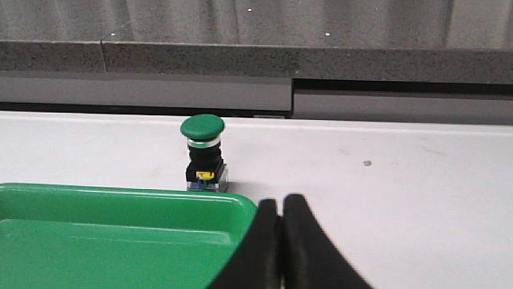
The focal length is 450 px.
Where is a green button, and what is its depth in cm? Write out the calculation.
Location: (201, 127)
Edge pixels: (181, 127), (224, 127)
Apparent size = 224 - 181 = 43 px
Physical size ~ 3.7 cm
Depth = focal length * physical size / apparent size = 450 * 3.7 / 43 = 38.7 cm
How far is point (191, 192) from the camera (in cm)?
38.3
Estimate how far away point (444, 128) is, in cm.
53.4
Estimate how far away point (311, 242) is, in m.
0.088
